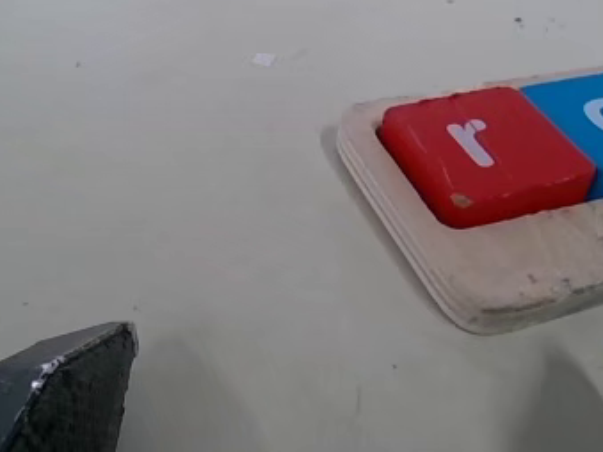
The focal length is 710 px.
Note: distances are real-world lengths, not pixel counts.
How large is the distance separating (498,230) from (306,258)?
36 mm

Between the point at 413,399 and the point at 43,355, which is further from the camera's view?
the point at 413,399

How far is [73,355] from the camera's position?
0.267ft

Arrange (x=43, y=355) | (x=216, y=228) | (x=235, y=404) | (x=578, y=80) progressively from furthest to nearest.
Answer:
(x=578, y=80) > (x=216, y=228) > (x=235, y=404) > (x=43, y=355)

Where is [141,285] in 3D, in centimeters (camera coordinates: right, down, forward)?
(-2.7, 1.0, 12.0)

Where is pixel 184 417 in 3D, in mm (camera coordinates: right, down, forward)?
(-17, 28, 101)

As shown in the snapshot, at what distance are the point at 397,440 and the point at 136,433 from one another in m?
0.04

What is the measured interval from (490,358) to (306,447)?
34mm

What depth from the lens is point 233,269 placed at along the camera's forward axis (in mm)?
123

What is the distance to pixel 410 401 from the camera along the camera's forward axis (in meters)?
0.11

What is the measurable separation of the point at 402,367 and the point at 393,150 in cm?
5.2

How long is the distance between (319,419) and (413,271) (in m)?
0.04

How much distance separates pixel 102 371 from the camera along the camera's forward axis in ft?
0.29

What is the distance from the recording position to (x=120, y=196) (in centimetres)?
13.6

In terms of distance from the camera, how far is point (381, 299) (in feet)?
0.40

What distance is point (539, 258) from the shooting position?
0.12 m

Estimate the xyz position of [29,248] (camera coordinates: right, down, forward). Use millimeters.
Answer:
(-48, 4, 125)

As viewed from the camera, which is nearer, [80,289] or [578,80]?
[80,289]

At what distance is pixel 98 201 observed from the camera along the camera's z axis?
5.28 inches

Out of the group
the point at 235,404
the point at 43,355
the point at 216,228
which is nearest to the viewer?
the point at 43,355

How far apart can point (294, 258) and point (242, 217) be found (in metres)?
0.01

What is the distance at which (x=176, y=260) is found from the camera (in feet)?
0.41
